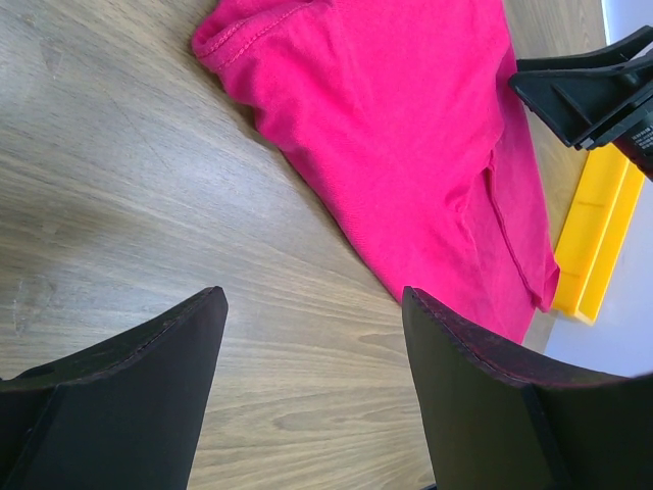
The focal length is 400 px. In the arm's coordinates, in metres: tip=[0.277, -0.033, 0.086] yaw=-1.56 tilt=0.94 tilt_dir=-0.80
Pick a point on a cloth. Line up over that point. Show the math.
Cloth: pixel (384, 99)
Spot straight below the gripper: (208, 250)
Offset right in the picture ≈ 0.127 m
Offset up in the picture ≈ 0.077 m
Picture right, in the arm's axes = (cos(yaw), sin(yaw)) = (cos(-1.56), sin(-1.56)) = (0.011, -1.000)
Picture up, in the arm's axes = (-sin(yaw), cos(yaw)) = (1.000, 0.011)
Move = offset right × picture right + offset up × picture up = 0.127 × (0.011, -1.000) + 0.077 × (1.000, 0.011) = (0.078, -0.126) m
Target = tip + move = (0.277, -0.033) + (0.078, -0.126) = (0.355, -0.159) m
Length of the move = √(0.078² + (-0.126)²) = 0.148 m
Lined up to begin with (within 0.02 m)? 0.148 ≥ 0.02, so no
